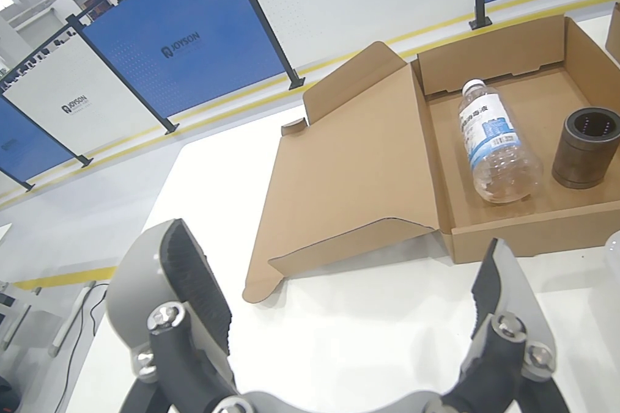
<question>need width of the dark metal cylinder
Answer in a sentence.</question>
<answer>The dark metal cylinder has a width of 52 mm.</answer>
<question>Longest visible extent of the dark metal cylinder? Answer in a sentence.</question>
<answer>In the real world, the longest dimension of the dark metal cylinder is about 83 mm.</answer>
<question>What's the straight distance from the plastic bottle located at (492,146) over to the dark metal cylinder located at (586,148)? Answer in a sentence.</question>
<answer>Taking depth into account, the plastic bottle and the dark metal cylinder are 83 mm apart.</answer>
